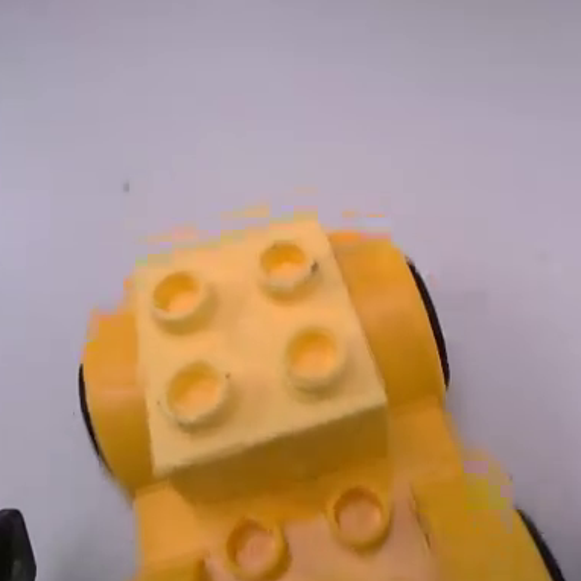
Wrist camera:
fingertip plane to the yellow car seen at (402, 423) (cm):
0.7
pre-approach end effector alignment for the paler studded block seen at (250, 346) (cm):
left 1.0; up 3.3
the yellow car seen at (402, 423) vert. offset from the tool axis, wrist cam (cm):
up 1.8
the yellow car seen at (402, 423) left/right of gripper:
right
